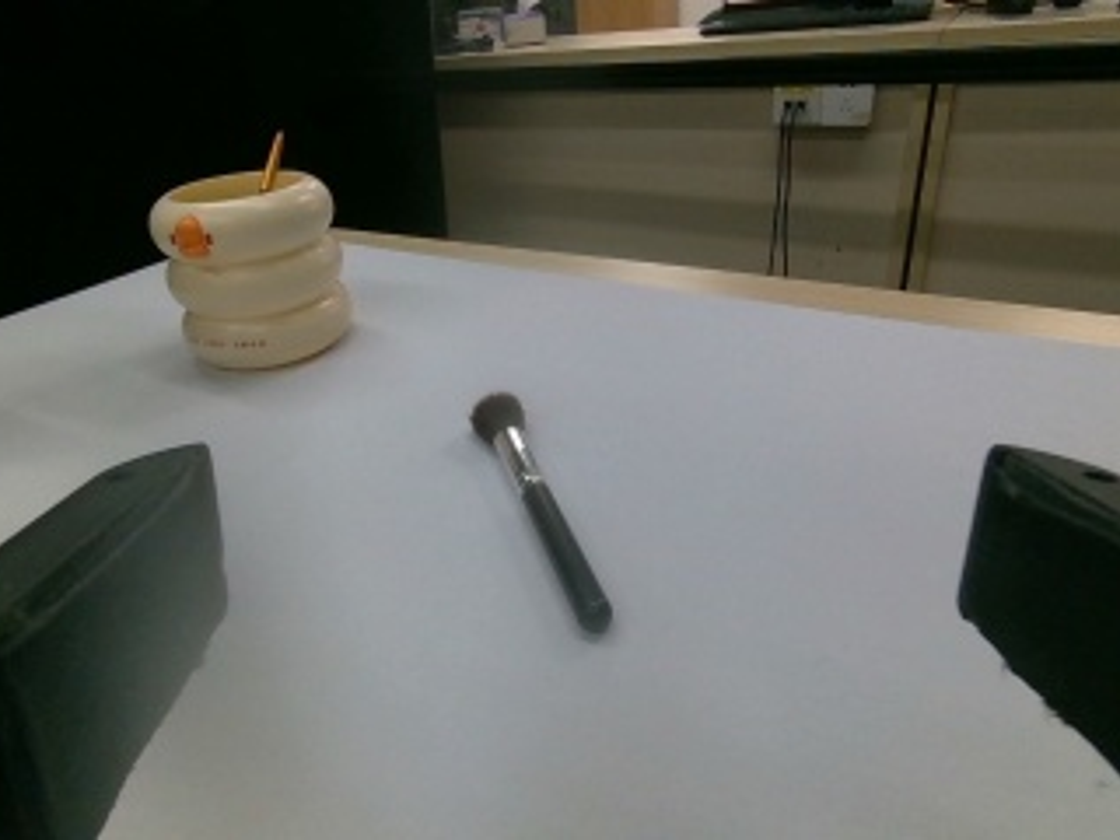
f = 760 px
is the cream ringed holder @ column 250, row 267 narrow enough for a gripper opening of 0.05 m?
no
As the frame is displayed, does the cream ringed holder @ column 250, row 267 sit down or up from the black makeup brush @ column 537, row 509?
up
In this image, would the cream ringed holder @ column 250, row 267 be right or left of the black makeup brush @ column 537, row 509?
left
